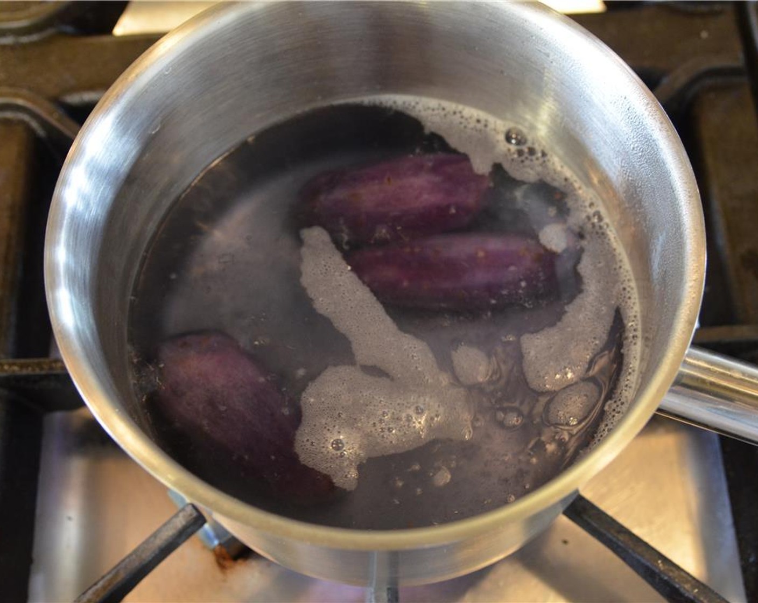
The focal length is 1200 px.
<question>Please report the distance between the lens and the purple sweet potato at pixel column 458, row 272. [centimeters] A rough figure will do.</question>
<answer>roughly 40 centimeters</answer>
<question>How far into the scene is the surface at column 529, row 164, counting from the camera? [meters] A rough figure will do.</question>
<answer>roughly 0.43 meters</answer>
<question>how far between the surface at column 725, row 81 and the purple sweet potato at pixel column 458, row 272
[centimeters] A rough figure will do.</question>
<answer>roughly 12 centimeters</answer>
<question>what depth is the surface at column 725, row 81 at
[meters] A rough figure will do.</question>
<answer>roughly 0.43 meters</answer>
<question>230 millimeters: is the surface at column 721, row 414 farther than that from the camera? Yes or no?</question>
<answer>yes</answer>
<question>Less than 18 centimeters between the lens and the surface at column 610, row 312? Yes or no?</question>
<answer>no</answer>
